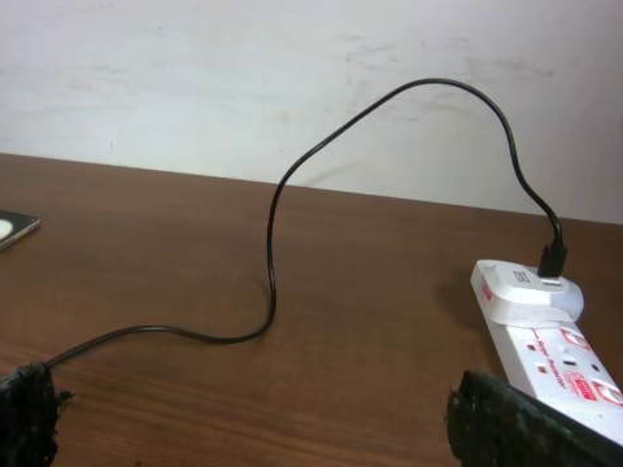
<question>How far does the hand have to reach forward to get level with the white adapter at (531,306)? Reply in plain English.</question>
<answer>20.0 centimeters more.</answer>
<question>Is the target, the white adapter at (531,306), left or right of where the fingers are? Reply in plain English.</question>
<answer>Right, as far as I can tell.</answer>
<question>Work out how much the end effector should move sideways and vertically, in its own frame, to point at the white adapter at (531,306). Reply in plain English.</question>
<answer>You'd move 21.0 centimeters to the right and 11.5 centimeters down.</answer>
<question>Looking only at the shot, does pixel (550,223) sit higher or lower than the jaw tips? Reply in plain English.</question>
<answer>In the shot, pixel (550,223) appears higher than the jaw tips.</answer>
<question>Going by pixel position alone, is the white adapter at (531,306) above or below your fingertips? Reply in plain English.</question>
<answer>The white adapter at (531,306) appears above the fingertips in the picture.</answer>
